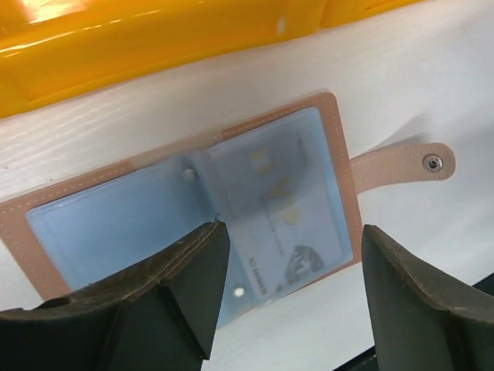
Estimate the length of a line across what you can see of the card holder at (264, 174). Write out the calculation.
Real size: about 20.9 cm
Edge pixels: (36, 289), (448, 148)
Size in pixels = sqrt((448 - 36)^2 + (289 - 148)^2) = 435 px
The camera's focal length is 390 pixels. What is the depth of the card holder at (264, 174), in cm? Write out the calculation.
Depth = focal length * real size / size in pixels = 390 * 20.9 / 435 = 18.7 cm
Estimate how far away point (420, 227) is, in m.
0.25
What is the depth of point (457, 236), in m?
0.27
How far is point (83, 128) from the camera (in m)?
0.16
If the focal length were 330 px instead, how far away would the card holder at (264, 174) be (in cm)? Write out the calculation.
Depth = focal length * real size / size in pixels = 330 * 20.9 / 435 = 15.9 cm
